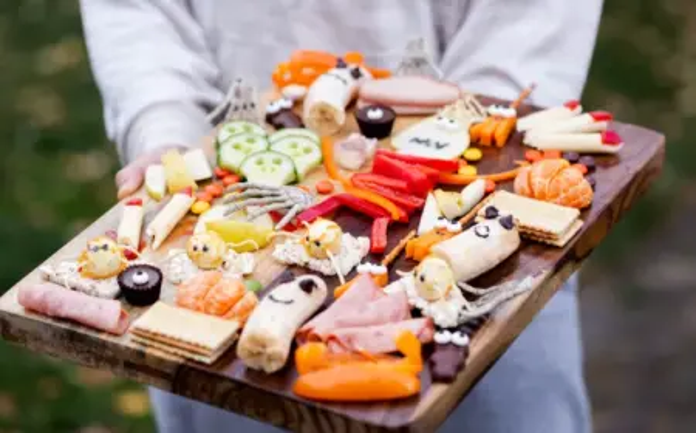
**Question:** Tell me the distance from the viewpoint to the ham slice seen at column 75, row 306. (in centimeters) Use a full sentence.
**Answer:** Seen from the camera, the ham slice seen at column 75, row 306 lies at a depth of 128.9 cm.

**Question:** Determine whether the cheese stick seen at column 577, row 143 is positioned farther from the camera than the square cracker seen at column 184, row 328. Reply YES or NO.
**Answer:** YES

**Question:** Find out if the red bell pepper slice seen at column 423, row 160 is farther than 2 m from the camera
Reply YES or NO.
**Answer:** NO

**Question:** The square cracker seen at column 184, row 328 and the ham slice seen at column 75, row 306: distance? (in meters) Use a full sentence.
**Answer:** The distance of the square cracker seen at column 184, row 328 from the ham slice seen at column 75, row 306 is about 0.083 m.

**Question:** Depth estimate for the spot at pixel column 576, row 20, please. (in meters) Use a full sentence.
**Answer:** The camera sees the spot at pixel column 576, row 20 at a depth of 1.667 m.

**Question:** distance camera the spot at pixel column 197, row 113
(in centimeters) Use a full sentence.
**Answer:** Along the camera's viewing axis, the spot at pixel column 197, row 113 is 165.2 cm out.

